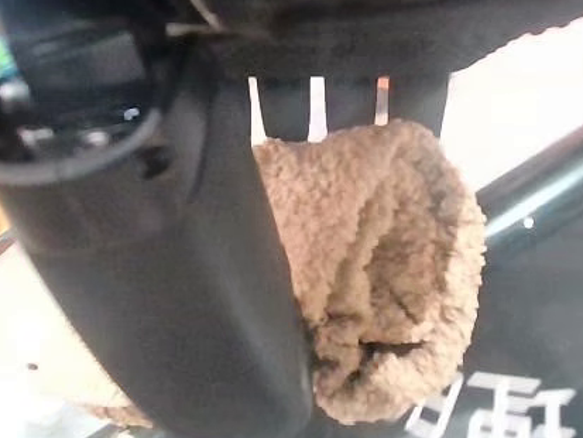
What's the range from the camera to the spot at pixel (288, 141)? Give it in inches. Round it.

roughly 4in

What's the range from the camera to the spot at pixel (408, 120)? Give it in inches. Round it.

roughly 4in

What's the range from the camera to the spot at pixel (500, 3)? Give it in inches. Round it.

roughly 2in

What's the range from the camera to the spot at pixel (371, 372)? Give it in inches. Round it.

roughly 3in

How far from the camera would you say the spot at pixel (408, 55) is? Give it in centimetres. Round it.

roughly 6cm

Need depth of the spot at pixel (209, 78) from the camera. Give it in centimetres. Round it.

roughly 6cm

